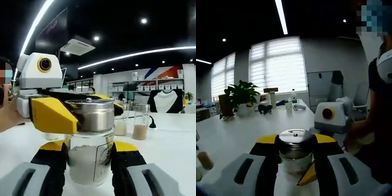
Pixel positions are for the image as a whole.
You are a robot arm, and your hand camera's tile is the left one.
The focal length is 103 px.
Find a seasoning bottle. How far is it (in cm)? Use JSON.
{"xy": [88, 161], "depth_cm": 7.6}
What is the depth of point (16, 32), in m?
2.203
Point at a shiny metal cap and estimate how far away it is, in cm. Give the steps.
Pixel: (91, 116)
Opposite edges: (89, 100), (90, 131)
Size in pixels = √((90 − 89)² + (131 − 100)²) = 31 px
Real size ≈ 2.3 cm
Depth = focal length × real size / size in pixels = 103 × 2.3 / 31 = 7.6 cm
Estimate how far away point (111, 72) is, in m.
5.834
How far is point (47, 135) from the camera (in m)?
0.301
